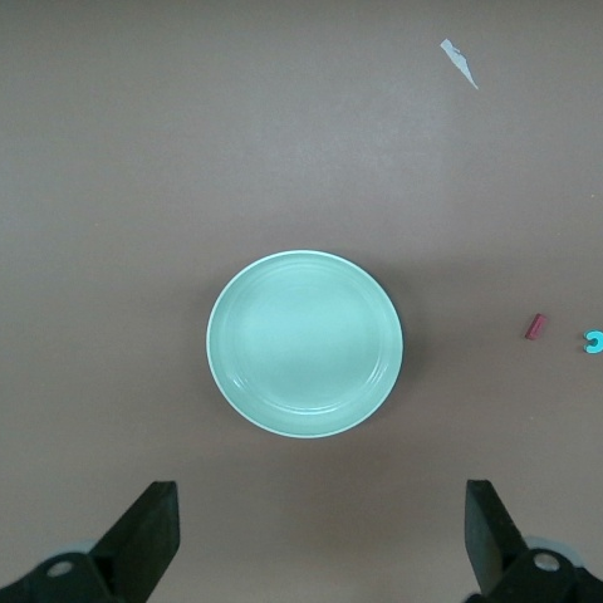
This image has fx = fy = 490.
**Where does the green plate @ (304,339) sit, left or right, with respect to the gripper?**
Left.

**Before grasping the paper scrap @ (455,55), does the gripper need to go left? Yes or no?**
No.

**How far ahead of the fingertips, along the approach axis, is the paper scrap @ (455,55), in centimeters?**
32.1 centimeters.

**What's the forward offset of the green plate @ (304,339) from the fingertips along the tool axis, in centimeters?**
34.7 centimeters.

**Quick one: in the hand's frame, is the paper scrap @ (455,55) up or down from the tool line, and how far, in centimeters?**
27.4 centimeters up.

